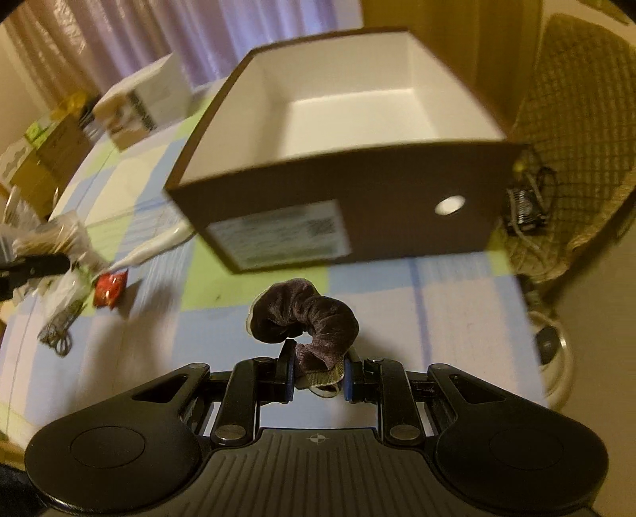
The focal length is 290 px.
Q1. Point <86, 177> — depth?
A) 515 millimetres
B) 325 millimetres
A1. A) 515 millimetres

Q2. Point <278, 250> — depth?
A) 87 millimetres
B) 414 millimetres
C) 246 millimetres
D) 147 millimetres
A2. C) 246 millimetres

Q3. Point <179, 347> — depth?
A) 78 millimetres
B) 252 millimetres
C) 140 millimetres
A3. B) 252 millimetres

